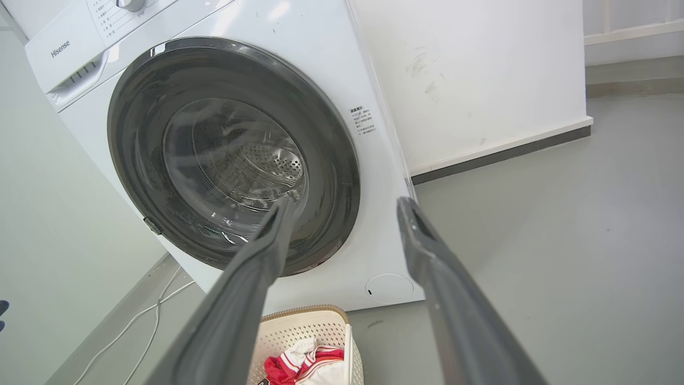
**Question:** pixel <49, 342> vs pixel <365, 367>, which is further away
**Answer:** pixel <49, 342>

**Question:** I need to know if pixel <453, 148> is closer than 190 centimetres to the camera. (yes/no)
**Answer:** Yes

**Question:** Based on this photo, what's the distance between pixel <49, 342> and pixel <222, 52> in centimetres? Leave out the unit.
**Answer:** 129.2

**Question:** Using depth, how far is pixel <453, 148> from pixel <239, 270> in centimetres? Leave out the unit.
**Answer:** 109.7

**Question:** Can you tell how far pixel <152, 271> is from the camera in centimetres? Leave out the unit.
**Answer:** 133.0

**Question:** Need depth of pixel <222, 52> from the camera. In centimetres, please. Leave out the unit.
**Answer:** 36.4

